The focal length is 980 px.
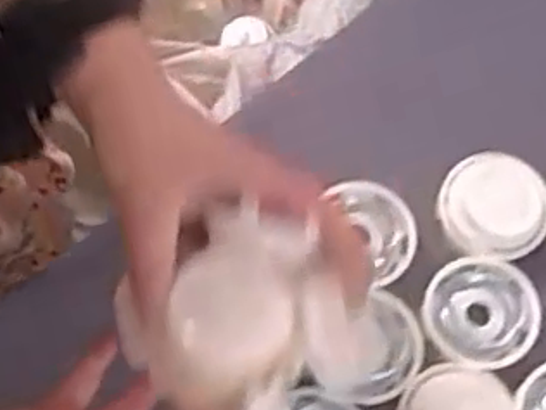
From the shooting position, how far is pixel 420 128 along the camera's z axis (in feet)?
2.56

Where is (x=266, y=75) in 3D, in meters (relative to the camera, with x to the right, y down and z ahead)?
(-0.006, -0.097, 0.752)

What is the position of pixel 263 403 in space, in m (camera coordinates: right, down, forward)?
(-0.004, 0.077, 0.380)

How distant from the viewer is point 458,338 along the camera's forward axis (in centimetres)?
54.4

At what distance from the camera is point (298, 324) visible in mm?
386

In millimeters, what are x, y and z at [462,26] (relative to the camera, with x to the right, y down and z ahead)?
(141, -133, 772)

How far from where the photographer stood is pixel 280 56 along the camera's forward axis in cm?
75.6

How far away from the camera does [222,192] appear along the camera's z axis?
1.282ft

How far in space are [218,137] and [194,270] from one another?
0.06m

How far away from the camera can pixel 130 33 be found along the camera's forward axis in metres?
0.41

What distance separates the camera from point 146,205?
1.268 feet

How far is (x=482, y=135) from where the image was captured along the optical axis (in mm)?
759

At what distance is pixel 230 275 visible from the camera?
38.6 centimetres
